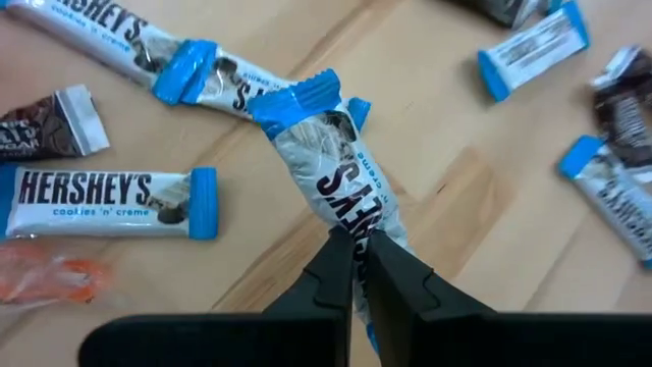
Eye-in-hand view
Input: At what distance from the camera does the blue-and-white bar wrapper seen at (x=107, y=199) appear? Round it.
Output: 14 centimeters
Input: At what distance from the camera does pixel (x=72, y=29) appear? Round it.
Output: 15 centimeters
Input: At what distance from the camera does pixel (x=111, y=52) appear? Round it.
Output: 15 centimeters
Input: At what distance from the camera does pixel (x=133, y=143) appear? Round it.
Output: 16 centimeters
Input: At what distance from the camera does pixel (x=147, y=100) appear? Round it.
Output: 16 centimeters
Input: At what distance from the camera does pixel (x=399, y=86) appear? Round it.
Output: 19 centimeters
